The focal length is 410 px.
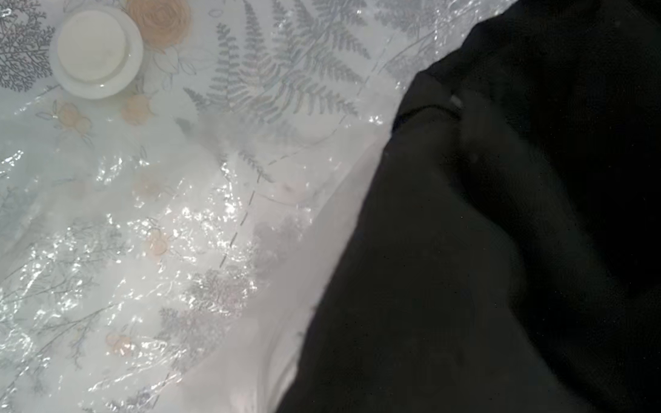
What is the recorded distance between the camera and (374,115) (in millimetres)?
285

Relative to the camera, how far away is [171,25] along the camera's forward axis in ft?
0.804

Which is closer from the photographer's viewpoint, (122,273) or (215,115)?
(122,273)

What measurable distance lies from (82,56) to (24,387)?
18.8cm

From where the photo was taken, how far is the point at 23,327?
0.210 meters

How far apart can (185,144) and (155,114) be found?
2.5 cm

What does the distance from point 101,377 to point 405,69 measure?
26.9 cm

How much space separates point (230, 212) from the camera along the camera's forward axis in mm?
251

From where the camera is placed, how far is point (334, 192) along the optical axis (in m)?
0.273

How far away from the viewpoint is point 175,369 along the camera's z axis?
9.31 inches

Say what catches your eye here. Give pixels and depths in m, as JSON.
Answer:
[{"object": "round white valve cap", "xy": [97, 51], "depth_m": 0.230}]

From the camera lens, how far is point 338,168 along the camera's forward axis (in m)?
0.275

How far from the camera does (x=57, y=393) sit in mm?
214

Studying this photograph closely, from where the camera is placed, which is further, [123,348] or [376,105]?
[376,105]

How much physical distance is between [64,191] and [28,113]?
0.155ft

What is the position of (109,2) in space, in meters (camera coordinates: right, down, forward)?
(-0.135, -0.116, 0.234)

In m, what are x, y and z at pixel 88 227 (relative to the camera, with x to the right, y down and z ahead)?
(-0.145, 0.012, 0.224)

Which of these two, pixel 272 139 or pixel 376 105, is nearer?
pixel 272 139
